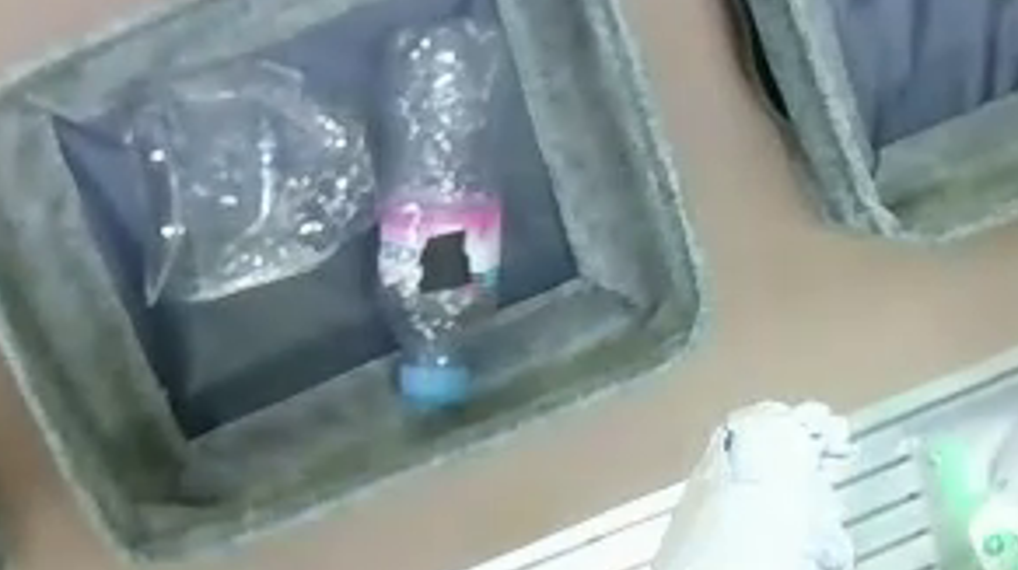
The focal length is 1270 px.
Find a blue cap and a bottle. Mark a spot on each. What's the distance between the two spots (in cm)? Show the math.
Blue cap: at (432, 386), depth ≈ 56.6 cm
Bottle: at (439, 187), depth ≈ 52.3 cm
Offset in the image plane ≈ 8.3 cm
Depth offset = 56.6 - 52.3 = 4.3 cm
Straight-line distance = sqrt(offset in the image plane^2 + depth offset^2) = sqrt(8.3^2 + 4.3^2) = 9.3 cm
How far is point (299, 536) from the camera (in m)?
0.611
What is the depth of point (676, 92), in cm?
59.3
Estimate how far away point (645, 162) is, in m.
0.537
